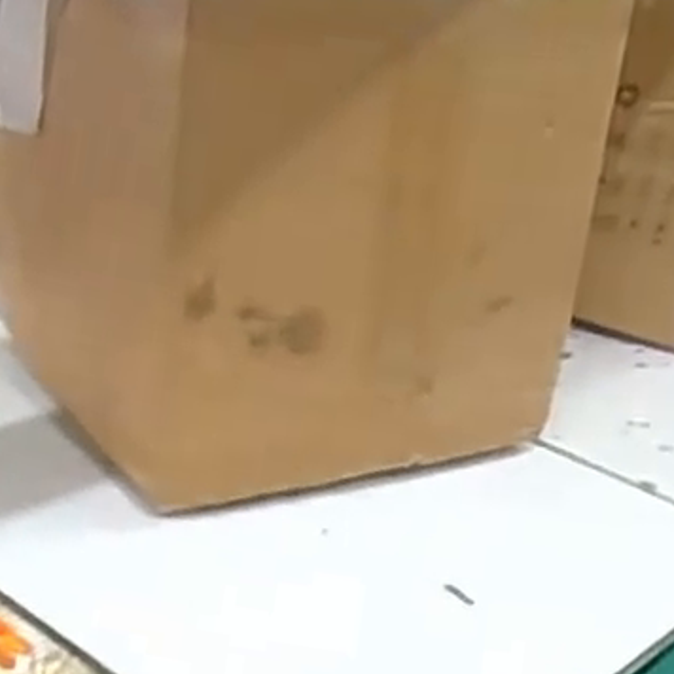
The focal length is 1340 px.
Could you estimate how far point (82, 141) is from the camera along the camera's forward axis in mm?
712

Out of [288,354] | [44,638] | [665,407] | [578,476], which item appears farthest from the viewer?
[665,407]

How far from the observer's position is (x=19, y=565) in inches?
25.96

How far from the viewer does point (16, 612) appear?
0.628 meters

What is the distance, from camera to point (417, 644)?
2.125ft

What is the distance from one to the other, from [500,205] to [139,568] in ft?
0.917

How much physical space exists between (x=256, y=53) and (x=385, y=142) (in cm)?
8.9

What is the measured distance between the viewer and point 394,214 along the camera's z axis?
2.319 feet

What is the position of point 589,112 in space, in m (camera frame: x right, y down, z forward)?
(0.140, -0.124, 0.764)

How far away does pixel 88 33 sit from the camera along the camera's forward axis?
2.289ft

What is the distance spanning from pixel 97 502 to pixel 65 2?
10.45 inches

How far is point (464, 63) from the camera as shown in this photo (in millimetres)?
703

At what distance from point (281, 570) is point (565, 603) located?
0.147m

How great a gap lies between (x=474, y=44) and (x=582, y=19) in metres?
0.072

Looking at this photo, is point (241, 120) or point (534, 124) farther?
point (534, 124)

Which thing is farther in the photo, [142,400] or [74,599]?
[142,400]

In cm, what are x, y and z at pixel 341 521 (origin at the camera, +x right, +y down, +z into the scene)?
(0.3, 10.2, 73.5)

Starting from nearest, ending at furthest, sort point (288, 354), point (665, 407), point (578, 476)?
point (288, 354), point (578, 476), point (665, 407)

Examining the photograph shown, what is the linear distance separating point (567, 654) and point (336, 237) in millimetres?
238

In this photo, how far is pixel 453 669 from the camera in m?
0.632

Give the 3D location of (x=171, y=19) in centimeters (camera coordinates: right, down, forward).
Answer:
(-7.7, -14.6, 62.7)

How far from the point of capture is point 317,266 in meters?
0.692

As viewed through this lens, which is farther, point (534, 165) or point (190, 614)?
point (534, 165)
